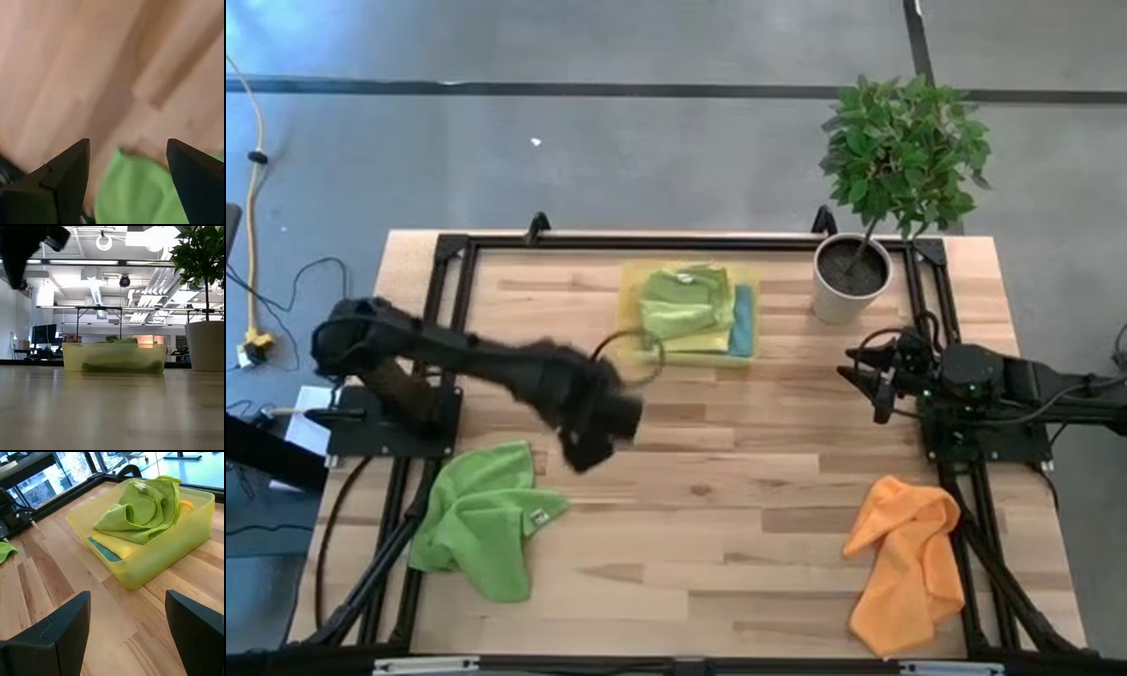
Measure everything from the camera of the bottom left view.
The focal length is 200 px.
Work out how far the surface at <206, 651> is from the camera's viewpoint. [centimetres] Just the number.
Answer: 6.9
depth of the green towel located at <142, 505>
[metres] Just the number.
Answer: 0.368
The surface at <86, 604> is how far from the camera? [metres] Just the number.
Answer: 0.090
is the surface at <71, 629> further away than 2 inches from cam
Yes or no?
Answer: yes
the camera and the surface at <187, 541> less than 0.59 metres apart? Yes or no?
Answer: yes
